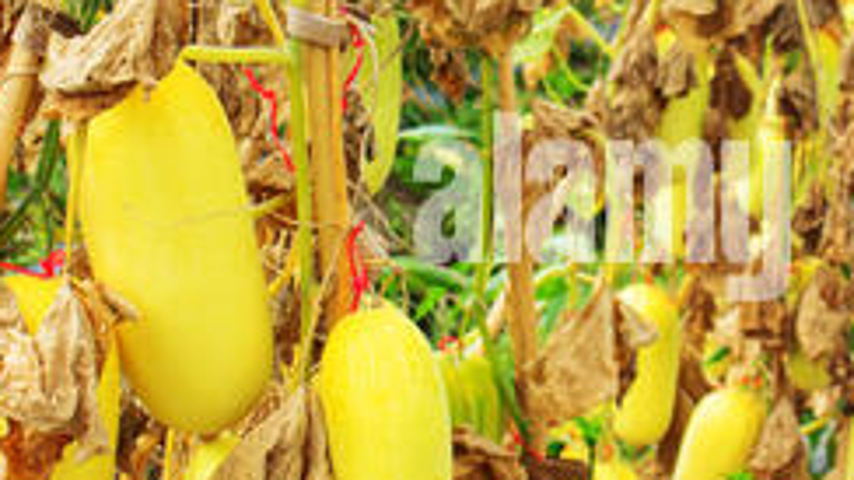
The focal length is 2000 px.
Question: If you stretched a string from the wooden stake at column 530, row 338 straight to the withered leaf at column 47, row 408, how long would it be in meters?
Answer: They're about 0.47 m apart.

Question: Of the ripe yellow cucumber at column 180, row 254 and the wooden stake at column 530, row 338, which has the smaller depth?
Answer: The nearer one is the ripe yellow cucumber.

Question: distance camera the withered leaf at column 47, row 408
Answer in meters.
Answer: Close to 1.06 m.

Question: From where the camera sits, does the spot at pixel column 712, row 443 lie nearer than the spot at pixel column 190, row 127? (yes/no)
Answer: no

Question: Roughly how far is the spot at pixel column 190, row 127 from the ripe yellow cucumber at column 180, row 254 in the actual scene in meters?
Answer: Roughly 0.07 m in a straight line.

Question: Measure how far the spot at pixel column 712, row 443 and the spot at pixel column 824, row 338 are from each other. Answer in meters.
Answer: Estimated: 0.16 m.

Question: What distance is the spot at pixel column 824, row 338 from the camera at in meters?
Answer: About 2.05 m.

